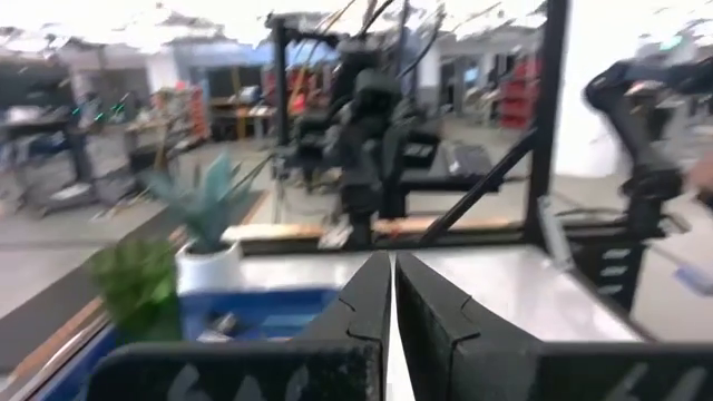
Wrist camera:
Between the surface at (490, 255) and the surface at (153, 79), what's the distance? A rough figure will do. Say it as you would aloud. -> one hundred ninety-one inches
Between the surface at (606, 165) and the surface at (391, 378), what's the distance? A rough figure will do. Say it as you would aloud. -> one hundred fifty-six inches
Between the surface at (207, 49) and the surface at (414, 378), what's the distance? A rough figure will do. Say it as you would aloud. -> one hundred ninety-eight inches
